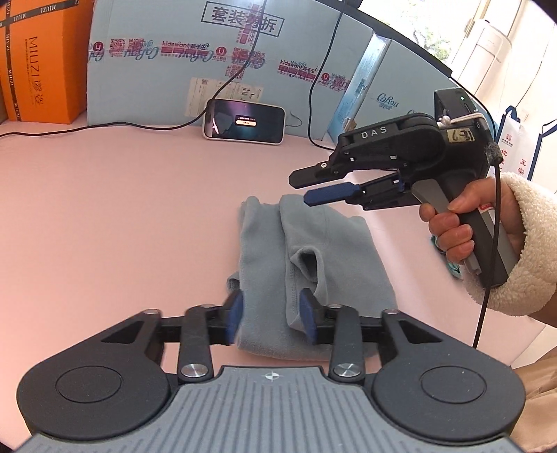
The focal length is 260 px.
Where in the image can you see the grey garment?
(313, 251)

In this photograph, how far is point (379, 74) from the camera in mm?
416

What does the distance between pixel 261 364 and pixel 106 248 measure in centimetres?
18.6

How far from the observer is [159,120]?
393 millimetres

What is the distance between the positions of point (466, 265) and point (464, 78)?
2064 millimetres

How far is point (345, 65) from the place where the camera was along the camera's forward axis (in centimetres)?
40.4

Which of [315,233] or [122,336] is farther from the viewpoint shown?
[315,233]

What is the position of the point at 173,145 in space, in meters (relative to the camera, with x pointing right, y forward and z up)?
(-0.151, 0.372, 0.137)

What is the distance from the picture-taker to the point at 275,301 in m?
0.228

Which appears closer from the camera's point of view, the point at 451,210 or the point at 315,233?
the point at 451,210

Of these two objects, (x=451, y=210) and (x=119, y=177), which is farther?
(x=119, y=177)

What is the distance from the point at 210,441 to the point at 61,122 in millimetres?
528

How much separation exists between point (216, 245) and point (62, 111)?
386 millimetres

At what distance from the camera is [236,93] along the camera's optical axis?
404 millimetres

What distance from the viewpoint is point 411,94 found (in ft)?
1.453

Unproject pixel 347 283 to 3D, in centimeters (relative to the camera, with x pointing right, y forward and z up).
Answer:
(8.3, 26.4, -5.3)

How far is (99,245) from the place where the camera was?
224 mm

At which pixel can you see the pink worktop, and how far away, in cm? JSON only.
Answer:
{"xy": [104, 208], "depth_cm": 25.5}

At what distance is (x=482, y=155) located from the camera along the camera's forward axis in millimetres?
156
